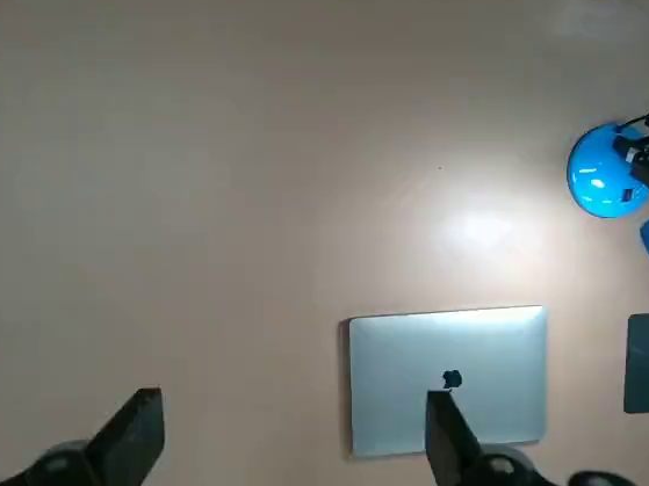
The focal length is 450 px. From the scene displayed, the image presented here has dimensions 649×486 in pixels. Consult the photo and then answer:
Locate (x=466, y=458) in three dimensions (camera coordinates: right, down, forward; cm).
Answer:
(3.3, 5.0, 10.4)

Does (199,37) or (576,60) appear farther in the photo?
(576,60)

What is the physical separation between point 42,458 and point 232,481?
25.30 inches

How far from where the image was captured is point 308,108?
0.63 meters

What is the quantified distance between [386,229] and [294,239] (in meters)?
0.13

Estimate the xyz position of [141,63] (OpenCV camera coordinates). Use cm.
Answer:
(-24.7, -24.2, 60.4)

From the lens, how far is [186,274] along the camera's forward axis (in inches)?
24.74

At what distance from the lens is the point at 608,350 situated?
701 millimetres

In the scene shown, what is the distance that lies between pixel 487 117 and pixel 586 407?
480 mm

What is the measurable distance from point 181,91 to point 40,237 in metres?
0.28

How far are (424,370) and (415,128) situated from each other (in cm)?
35.5

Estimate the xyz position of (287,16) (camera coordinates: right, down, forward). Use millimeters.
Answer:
(-51, -311, 620)

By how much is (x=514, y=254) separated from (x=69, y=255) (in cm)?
63.9

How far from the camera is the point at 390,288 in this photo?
660 millimetres

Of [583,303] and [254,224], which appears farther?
[583,303]

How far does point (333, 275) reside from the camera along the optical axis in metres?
0.65

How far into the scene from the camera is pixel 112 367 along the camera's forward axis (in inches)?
24.63

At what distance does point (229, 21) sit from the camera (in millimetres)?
613

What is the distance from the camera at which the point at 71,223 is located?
1.995 feet

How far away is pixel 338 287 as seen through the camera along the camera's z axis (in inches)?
25.66

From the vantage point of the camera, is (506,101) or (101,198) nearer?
(101,198)
